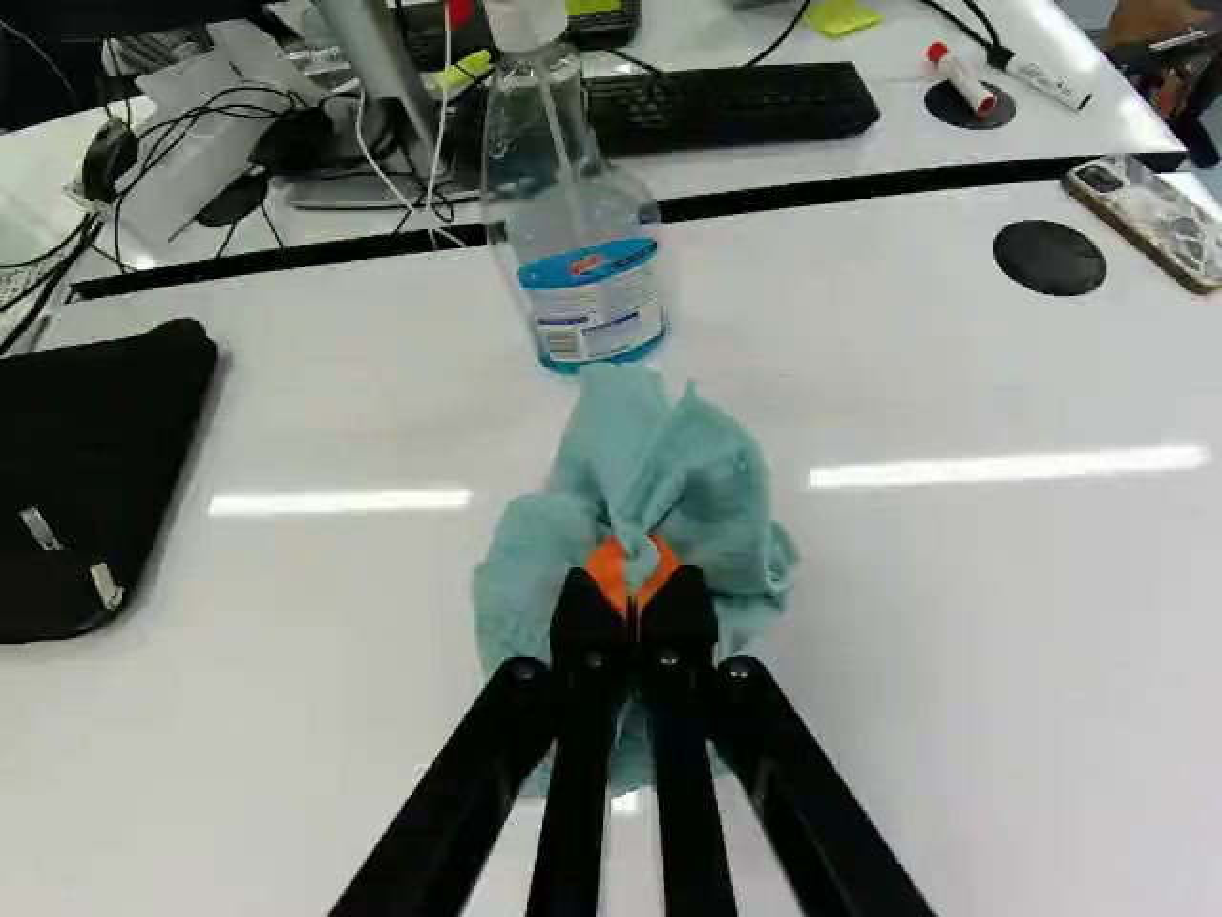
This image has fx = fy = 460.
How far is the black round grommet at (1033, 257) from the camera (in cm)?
38.7
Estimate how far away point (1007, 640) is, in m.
0.270
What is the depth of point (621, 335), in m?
0.345
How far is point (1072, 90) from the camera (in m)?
0.445
